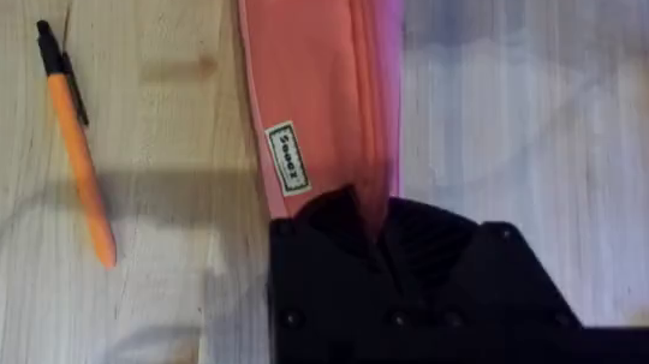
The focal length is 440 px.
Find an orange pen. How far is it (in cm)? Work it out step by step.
Location: (78, 171)
Edges: (44, 20), (113, 265)
Apparent size = sqrt((113 - 44)^2 + (265 - 20)^2) = 255 px
True size ≈ 14.6 cm
Depth = focal length * true size / apparent size = 440 * 14.6 / 255 = 25.2 cm
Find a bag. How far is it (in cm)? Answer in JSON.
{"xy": [319, 64], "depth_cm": 19.3}
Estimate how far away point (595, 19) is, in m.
0.306
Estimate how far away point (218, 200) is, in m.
0.259
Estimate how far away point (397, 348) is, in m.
0.102
